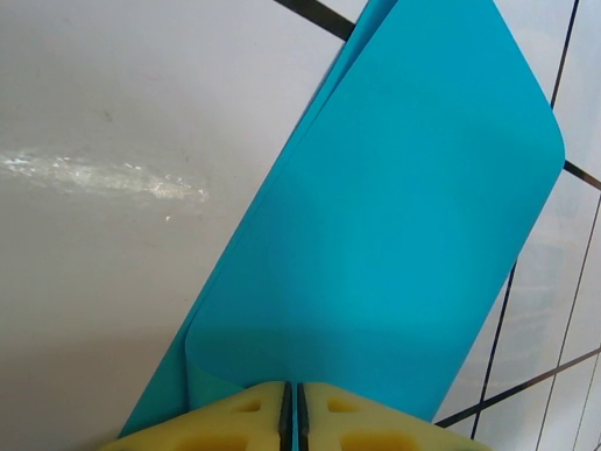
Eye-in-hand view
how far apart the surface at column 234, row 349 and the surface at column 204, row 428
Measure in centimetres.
1.7 cm
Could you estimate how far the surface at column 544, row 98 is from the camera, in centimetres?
15.9 cm
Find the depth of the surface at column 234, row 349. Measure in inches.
3.3 in
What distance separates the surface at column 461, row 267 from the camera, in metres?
0.142 m
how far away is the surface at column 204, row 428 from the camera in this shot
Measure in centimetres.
7.0 cm
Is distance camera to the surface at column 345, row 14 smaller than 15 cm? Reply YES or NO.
YES
